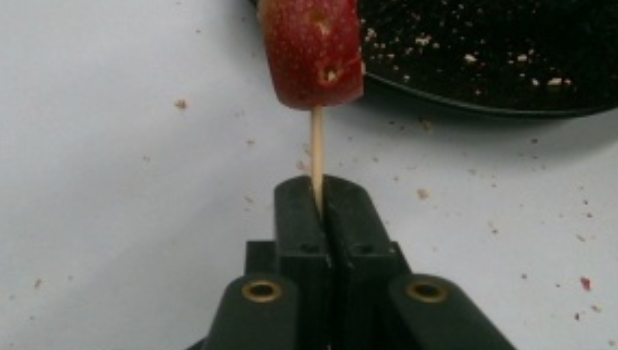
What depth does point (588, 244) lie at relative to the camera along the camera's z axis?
171mm

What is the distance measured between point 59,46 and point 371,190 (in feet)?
0.465

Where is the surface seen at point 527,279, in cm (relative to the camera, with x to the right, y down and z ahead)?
(7.0, 3.4, 15.8)

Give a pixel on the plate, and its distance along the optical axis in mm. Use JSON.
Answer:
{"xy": [479, 16], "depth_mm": 237}

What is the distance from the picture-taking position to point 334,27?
0.089 m

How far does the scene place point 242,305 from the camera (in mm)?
67

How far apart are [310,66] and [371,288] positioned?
43 mm

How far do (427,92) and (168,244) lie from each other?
0.103m

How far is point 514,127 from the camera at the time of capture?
0.666ft

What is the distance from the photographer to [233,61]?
0.664 feet

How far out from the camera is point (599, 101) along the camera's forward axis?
18.6 centimetres

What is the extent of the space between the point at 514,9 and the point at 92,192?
215mm

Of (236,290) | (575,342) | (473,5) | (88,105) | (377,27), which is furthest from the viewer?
(473,5)

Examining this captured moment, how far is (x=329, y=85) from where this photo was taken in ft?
0.308

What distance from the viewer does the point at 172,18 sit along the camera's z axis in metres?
0.215

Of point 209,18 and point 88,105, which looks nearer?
point 88,105

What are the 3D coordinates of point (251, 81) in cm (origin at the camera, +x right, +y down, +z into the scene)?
(-2.4, -3.9, 19.6)

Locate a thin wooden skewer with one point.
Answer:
(314, 146)

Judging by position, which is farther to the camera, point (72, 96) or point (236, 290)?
point (72, 96)
